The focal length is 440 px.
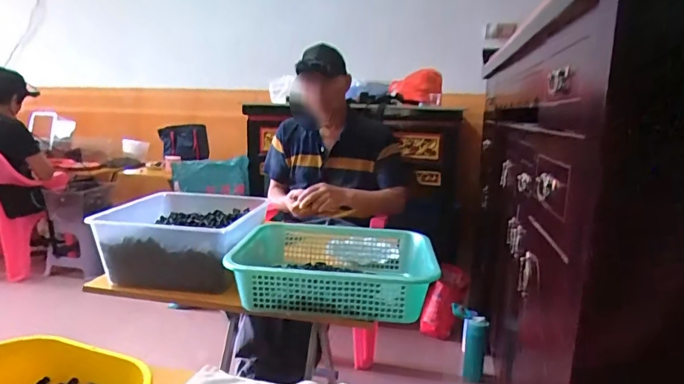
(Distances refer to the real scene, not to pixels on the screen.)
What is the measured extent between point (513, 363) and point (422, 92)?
4.556 ft

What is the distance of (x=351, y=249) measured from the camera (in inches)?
40.44

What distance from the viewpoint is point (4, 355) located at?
0.47 metres

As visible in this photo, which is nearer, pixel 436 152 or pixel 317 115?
pixel 317 115

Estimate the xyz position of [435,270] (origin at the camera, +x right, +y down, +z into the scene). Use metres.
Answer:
(0.161, 0.137, 0.757)

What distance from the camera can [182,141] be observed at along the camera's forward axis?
2.63 metres

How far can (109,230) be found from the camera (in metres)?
0.84

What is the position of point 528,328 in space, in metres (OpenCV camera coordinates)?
(0.626, 0.459, 1.468)

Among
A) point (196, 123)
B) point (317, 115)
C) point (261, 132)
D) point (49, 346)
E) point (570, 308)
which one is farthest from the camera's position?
point (196, 123)

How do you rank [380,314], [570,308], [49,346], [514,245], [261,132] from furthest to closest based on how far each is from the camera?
[261,132] → [570,308] → [514,245] → [380,314] → [49,346]

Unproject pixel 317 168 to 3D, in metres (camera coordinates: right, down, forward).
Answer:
(-0.090, -0.088, 1.641)

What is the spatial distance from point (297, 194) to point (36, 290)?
1799 mm

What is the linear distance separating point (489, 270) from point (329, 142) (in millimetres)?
715

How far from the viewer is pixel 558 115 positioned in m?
0.71

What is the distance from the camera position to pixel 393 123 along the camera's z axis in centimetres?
197.5

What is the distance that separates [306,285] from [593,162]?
48.0cm

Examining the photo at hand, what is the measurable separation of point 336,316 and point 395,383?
81.7cm

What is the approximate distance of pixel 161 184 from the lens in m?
2.36

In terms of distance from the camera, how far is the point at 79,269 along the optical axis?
2.26 m

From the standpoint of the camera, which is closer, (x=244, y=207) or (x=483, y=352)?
(x=244, y=207)

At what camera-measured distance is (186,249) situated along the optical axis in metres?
0.85

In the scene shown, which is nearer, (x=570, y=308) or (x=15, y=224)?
(x=570, y=308)

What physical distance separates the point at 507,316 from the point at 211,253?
104.2cm
